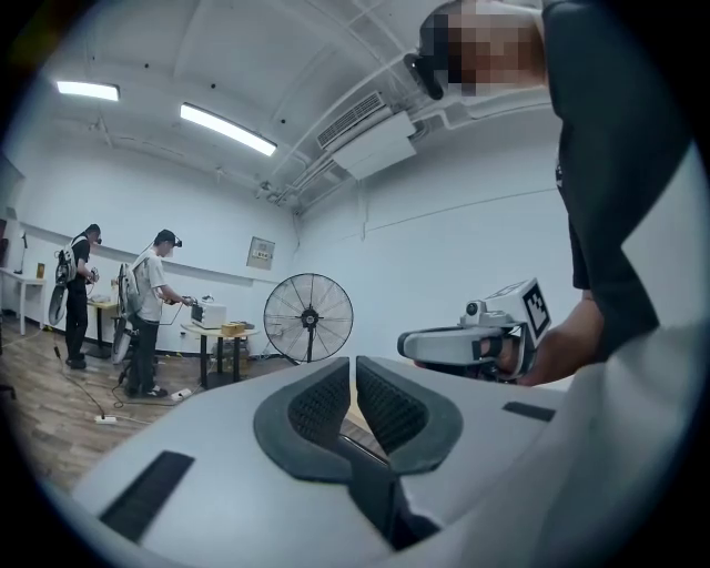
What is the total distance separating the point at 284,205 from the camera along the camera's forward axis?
3.347 meters

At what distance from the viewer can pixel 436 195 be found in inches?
62.05

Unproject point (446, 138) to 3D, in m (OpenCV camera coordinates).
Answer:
(1.143, -1.733, 1.520)

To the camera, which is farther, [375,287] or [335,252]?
[335,252]

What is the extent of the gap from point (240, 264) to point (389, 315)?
8.892 ft

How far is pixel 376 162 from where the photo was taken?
183.4 cm

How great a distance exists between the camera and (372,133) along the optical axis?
1435 mm

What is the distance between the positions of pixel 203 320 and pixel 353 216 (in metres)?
2.358

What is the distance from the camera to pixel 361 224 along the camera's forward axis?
226.8cm

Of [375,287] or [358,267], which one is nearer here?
[375,287]

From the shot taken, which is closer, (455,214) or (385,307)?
(455,214)

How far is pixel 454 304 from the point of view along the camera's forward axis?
132.8 centimetres

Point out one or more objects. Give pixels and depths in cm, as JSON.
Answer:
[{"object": "standing fan", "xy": [308, 317], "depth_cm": 138.7}]

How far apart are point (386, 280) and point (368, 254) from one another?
0.442 m

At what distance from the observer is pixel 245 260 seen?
9.136 feet

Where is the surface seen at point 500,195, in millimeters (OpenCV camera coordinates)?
(1334, -757, 1122)

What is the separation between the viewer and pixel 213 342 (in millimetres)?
2281

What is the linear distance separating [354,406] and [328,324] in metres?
0.904
